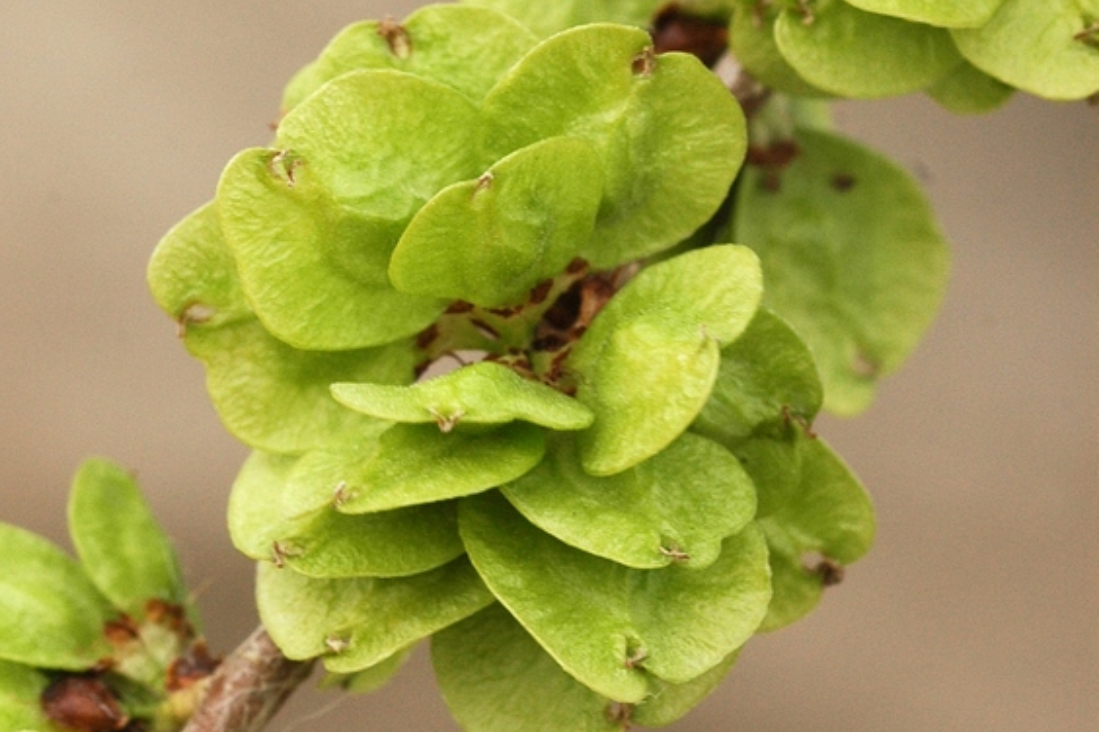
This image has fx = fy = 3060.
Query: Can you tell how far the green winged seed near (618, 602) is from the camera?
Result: 13.3 centimeters
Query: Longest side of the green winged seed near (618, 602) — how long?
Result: 1.3 centimeters
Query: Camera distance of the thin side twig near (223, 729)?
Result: 14.7 centimeters
